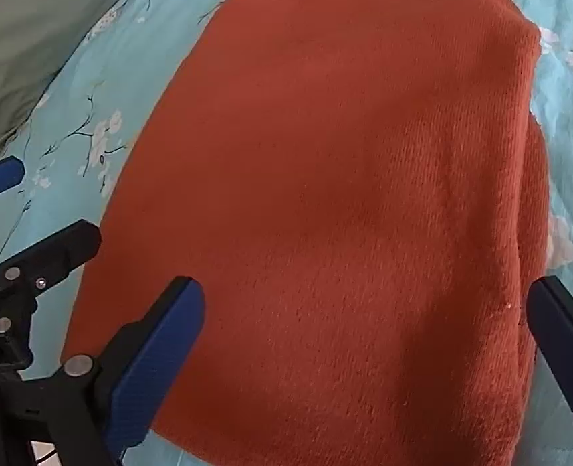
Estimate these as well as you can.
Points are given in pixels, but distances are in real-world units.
spatial distance the spot at 513,353 to the spot at 306,128 = 0.132 meters
estimated depth of the spot at 140,201 = 0.224 meters
camera depth of the spot at 34,327 = 0.290 meters
distance camera to the spot at 371,363 = 0.152 meters
the spot at 306,128 z distance from camera = 0.188 meters
which nearer the spot at 377,173 or the spot at 55,339 = the spot at 377,173
the spot at 513,353 depth from viewpoint = 0.125 meters
dist the spot at 34,327 to the spot at 140,201 = 0.175 meters
